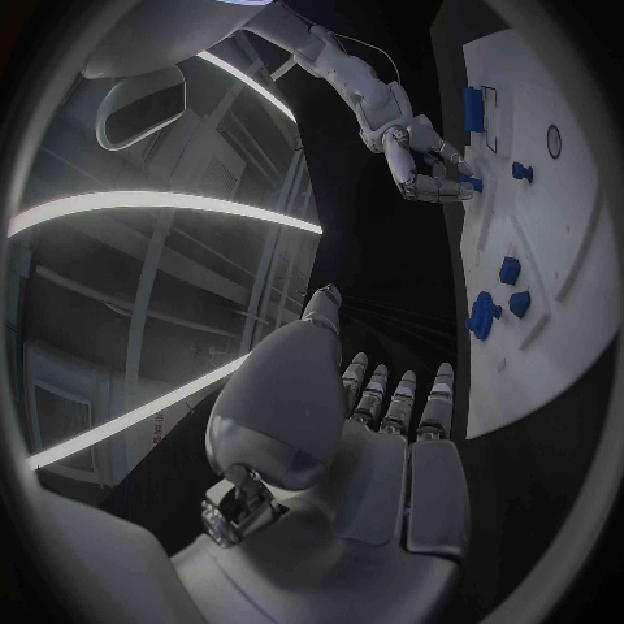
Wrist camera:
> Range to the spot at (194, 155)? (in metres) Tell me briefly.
The camera is 1.71 m from the spot at (194, 155).
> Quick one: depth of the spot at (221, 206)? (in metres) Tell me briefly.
Roughly 1.39 m.
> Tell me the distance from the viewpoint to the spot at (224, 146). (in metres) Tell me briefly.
Looks like 2.01 m.
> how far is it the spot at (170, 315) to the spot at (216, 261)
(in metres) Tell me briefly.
0.85 m
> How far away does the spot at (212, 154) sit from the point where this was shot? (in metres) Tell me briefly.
Maybe 1.91 m.
